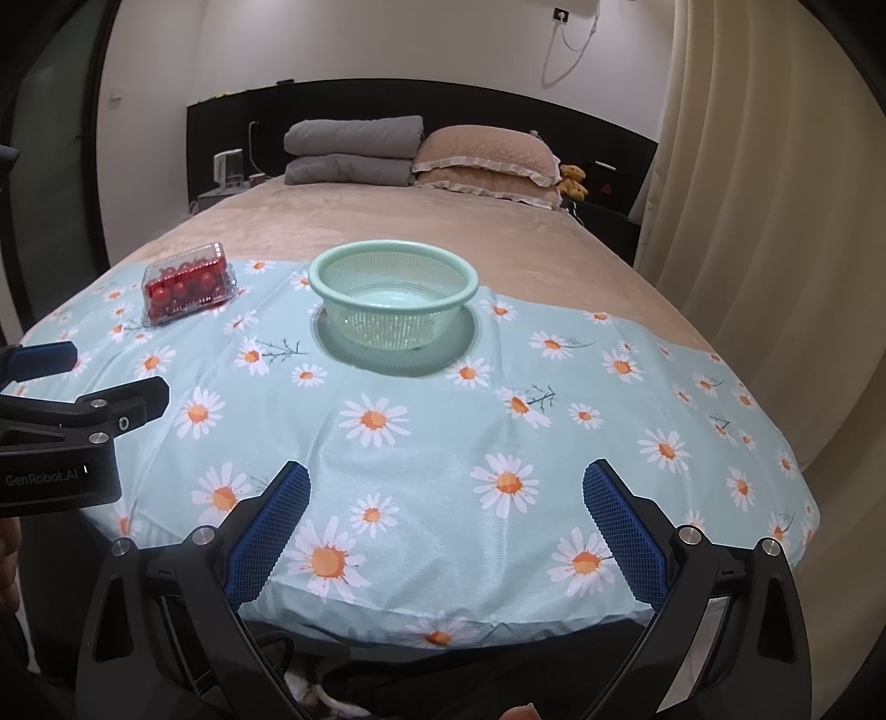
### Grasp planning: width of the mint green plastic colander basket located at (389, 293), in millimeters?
172 mm

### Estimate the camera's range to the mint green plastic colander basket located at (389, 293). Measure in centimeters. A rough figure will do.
51 cm

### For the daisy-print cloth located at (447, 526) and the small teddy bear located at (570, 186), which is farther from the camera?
the small teddy bear

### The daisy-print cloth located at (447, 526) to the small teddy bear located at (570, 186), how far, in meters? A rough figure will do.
1.84 m

